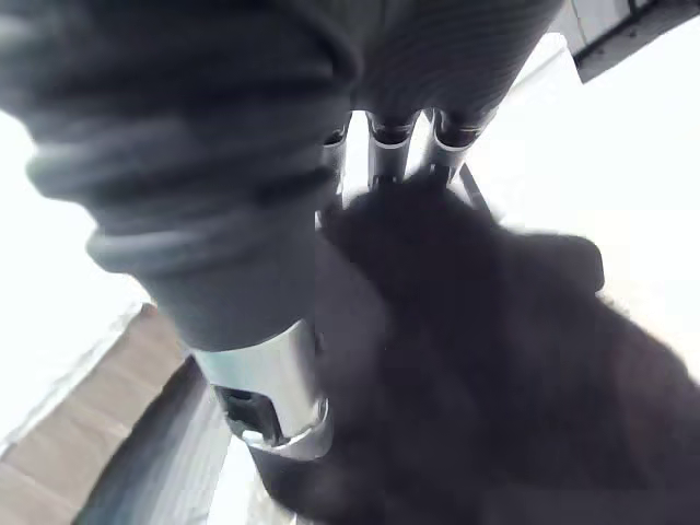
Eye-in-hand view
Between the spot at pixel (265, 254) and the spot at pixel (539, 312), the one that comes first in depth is the spot at pixel (265, 254).
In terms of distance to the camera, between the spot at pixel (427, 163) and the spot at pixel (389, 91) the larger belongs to the spot at pixel (427, 163).
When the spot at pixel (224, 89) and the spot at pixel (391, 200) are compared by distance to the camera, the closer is the spot at pixel (224, 89).
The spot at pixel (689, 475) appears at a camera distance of 9.5 cm.
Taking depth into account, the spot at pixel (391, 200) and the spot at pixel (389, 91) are 5.1 cm apart.
